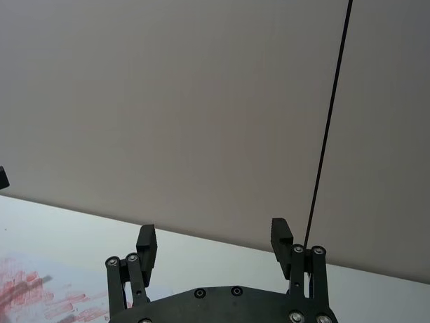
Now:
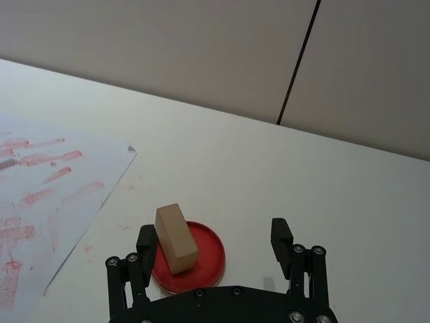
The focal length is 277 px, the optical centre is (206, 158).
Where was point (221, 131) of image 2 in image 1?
[250, 272]
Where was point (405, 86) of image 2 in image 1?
[412, 227]
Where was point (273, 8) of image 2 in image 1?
[283, 169]
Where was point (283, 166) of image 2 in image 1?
hidden
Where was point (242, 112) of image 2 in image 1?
[267, 249]
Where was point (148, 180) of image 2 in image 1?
out of view
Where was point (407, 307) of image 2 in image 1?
out of view
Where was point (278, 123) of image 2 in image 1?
hidden
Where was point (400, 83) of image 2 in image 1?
[407, 224]
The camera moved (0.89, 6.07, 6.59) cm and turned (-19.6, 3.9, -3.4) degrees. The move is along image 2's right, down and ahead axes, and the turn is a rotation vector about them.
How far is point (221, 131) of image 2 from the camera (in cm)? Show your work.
In image 1: (250, 272)
Lens distortion: small
With the camera's turn undone = (250, 272) rotated by (19.6, -3.9, 3.4) degrees = (225, 173)
Parallax in y = 173 - 131 = 42 px
Pixels from centre = 173 - 158 = 15 px
Depth = (focal length · move down - pixels from centre · move ahead) / parallax = (277 · 6.07 - 15 · 6.59) / 42 = (1681.39 - 98.85) / 42 = 1582.54 / 42 = 37.7 cm
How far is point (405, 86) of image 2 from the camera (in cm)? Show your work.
In image 1: (412, 227)
Lens distortion: small
With the camera's turn undone = (412, 227) rotated by (19.6, -3.9, 3.4) degrees = (377, 141)
Parallax in y = 141 - 86 = 55 px
Pixels from centre = 141 - 158 = -17 px
Depth = (focal length · move down - pixels from centre · move ahead) / parallax = (277 · 6.07 - (-17) · 6.59) / 55 = (1681.39 - (-112.03)) / 55 = 1793.42 / 55 = 32.6 cm
